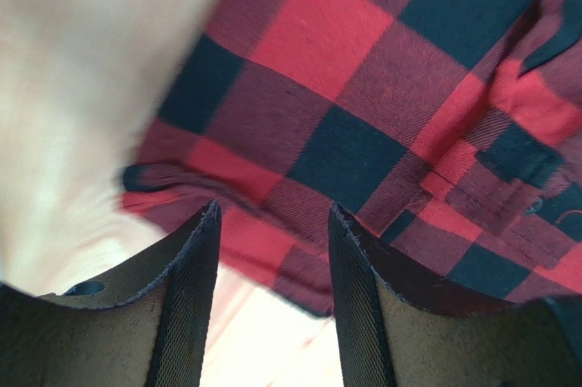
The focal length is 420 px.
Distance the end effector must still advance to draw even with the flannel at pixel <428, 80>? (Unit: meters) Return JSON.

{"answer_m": 0.050}

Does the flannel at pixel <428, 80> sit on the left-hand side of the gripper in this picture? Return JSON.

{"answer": false}

